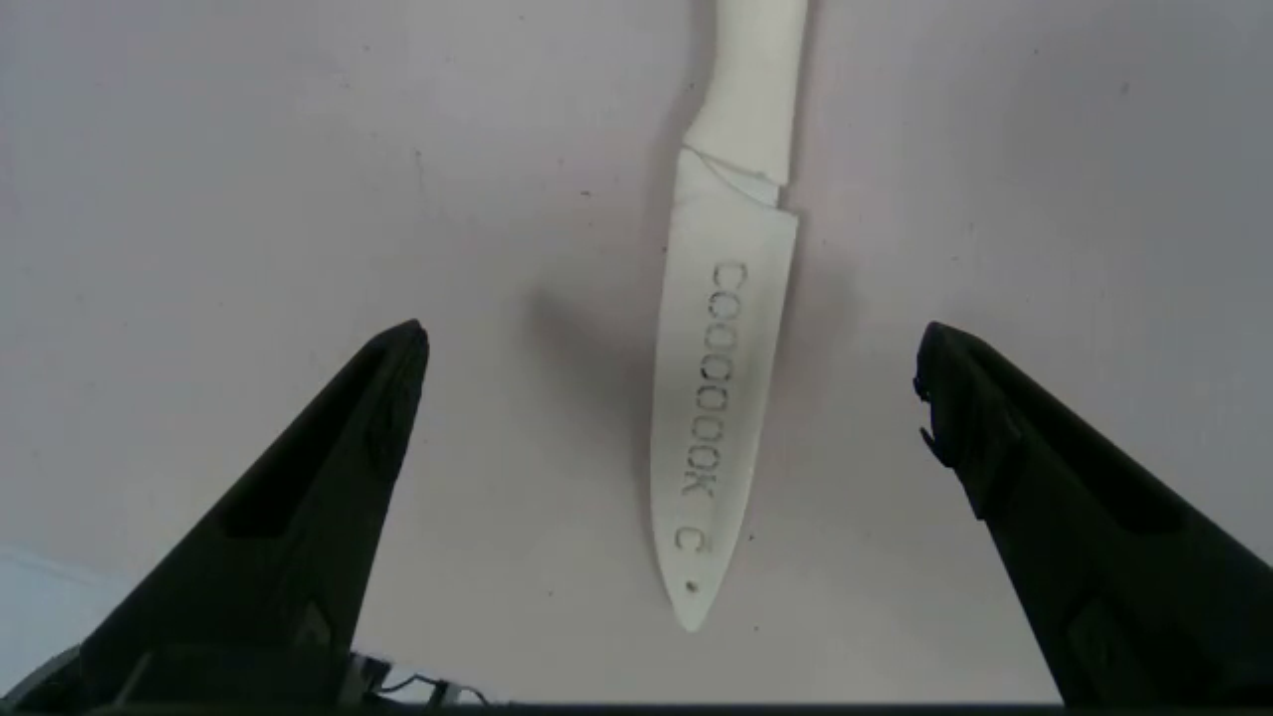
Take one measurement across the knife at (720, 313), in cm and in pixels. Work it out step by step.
Physical size ≈ 2.8 cm
Endpoints: (660, 306), (781, 320)
Size in pixels = √((781 − 660)² + (320 − 306)²) = 122 px
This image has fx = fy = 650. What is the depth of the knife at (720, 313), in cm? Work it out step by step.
Distance from the camera = focal length × physical size ÷ size in pixels = 650 × 2.8 ÷ 122 = 14.9 cm
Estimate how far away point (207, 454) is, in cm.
18.5
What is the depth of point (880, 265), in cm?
15.3
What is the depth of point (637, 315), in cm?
16.1
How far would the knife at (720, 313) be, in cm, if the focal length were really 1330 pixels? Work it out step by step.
Distance from the camera = focal length × physical size ÷ size in pixels = 1330 × 2.8 ÷ 122 = 30.5 cm
